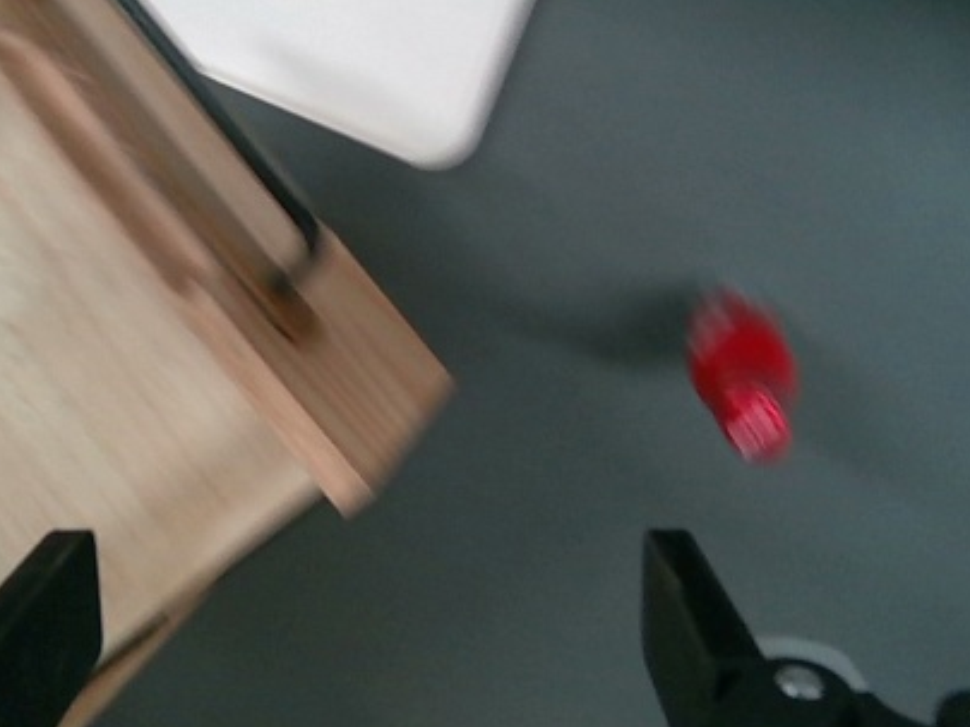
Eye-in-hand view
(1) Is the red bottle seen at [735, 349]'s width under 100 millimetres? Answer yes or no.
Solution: Yes.
